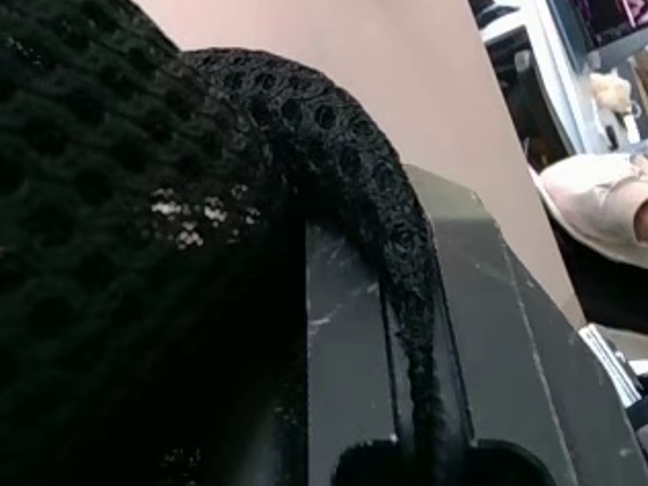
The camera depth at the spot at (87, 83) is 61 millimetres.
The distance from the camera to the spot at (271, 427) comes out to 63 millimetres.
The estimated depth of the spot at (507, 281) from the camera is 72 millimetres.
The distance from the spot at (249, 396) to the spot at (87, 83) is 28 millimetres.
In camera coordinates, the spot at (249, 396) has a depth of 65 millimetres.
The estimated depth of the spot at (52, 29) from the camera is 61 millimetres.
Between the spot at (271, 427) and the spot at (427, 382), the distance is 12 millimetres.
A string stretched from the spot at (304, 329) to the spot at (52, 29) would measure 32 millimetres.
